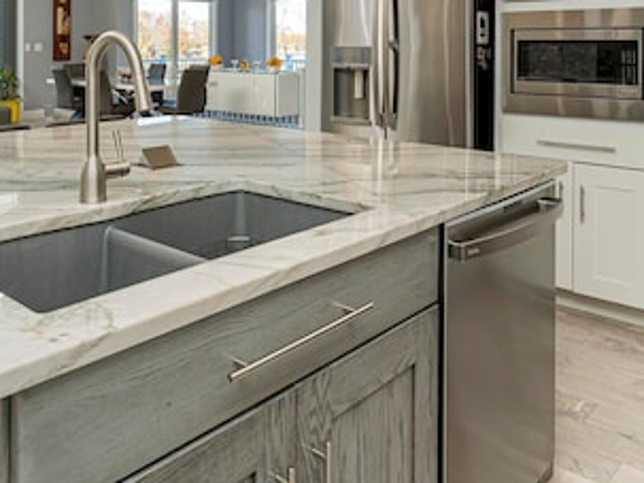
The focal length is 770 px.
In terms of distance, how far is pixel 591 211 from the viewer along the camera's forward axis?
345cm

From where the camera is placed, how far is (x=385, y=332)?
1410 millimetres

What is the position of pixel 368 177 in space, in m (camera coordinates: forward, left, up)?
(1.81, -0.11, 0.15)

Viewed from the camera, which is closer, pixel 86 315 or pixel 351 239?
pixel 86 315

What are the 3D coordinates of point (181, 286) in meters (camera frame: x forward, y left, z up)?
(1.01, 0.19, -0.06)

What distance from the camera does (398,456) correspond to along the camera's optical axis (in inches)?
58.1

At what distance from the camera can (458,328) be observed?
163 centimetres

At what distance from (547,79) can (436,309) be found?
227 cm

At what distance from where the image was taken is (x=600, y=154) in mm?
3404

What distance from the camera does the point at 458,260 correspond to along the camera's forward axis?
1.58 metres

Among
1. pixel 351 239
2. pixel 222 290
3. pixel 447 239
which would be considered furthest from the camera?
pixel 447 239

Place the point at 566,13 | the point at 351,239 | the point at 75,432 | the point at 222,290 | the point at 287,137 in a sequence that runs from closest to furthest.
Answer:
the point at 75,432 < the point at 222,290 < the point at 351,239 < the point at 287,137 < the point at 566,13

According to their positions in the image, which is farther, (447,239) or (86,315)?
(447,239)

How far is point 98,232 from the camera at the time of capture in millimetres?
1454

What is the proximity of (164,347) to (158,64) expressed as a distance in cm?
1073

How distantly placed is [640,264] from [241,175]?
85.9 inches

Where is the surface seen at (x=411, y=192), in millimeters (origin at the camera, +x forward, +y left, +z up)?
(1656, -188, 107)

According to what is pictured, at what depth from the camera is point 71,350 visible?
0.80m

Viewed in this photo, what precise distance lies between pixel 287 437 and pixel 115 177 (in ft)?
2.46

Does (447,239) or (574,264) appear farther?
(574,264)

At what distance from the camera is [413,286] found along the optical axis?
1483 mm

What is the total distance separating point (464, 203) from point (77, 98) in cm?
856

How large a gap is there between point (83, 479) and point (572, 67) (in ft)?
10.1
